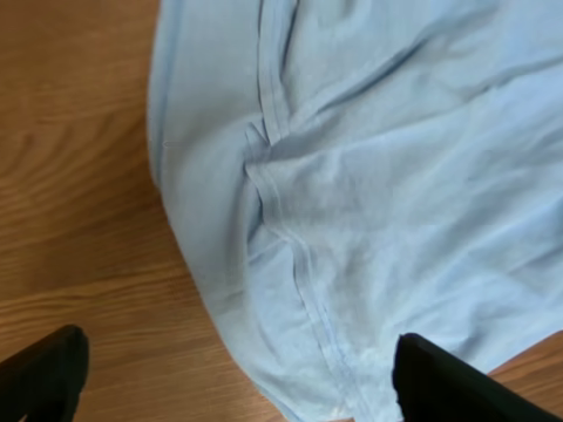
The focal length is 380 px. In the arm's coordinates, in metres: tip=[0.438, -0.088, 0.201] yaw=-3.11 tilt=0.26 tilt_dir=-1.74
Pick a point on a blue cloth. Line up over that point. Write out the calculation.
Blue cloth: at (385, 130)
Spot straight below the gripper: (228, 201)
Gap right in the image ≈ 0.119 m
Gap up in the image ≈ 0.056 m
Image right, in the arm's axes = (cos(yaw), sin(yaw)) = (cos(-3.11), sin(-3.11)) = (-1.000, -0.032)
Image up, in the arm's axes = (-sin(yaw), cos(yaw)) = (0.032, -1.000)
Move = gap right * image right + gap up * image up = 0.119 * (-1.000, -0.032) + 0.056 * (0.032, -1.000) = (-0.117, -0.060) m
Goal = tip + move = (0.438, -0.088) + (-0.117, -0.060) = (0.321, -0.148) m
Distance to move = sqrt((-0.117)^2 + (-0.060)^2) = 0.131 m
Lined up already (within 0.02 m)? 0.131 >= 0.02, so no
